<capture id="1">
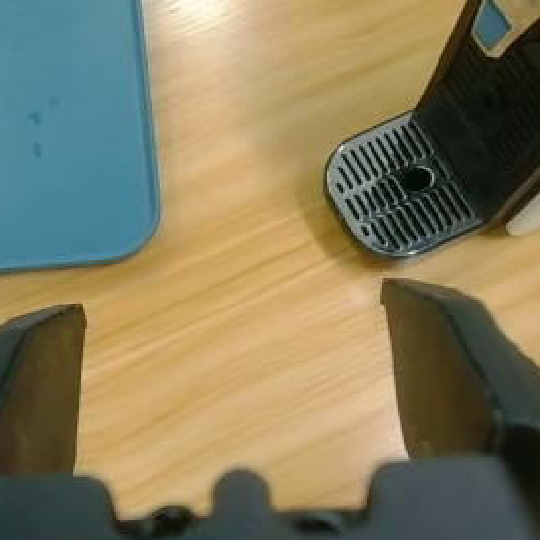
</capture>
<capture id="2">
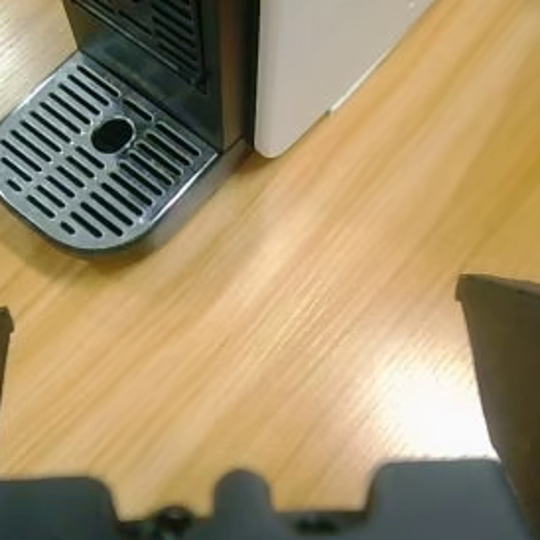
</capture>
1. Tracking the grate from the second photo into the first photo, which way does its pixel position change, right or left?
Right
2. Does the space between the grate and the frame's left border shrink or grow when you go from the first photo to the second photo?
Shrink
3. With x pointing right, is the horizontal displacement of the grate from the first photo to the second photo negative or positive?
Negative
